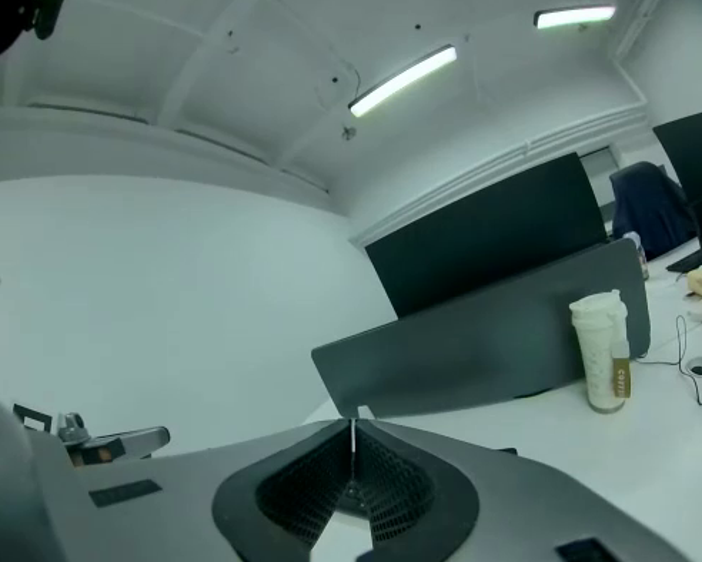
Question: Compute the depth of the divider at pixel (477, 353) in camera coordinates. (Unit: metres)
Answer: 0.38 meters

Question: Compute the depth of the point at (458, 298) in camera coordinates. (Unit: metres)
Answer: 0.40 meters

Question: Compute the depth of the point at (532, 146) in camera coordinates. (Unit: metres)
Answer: 2.16 meters

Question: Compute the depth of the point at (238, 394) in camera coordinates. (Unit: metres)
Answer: 1.13 meters

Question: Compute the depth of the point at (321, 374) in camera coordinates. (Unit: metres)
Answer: 0.59 meters

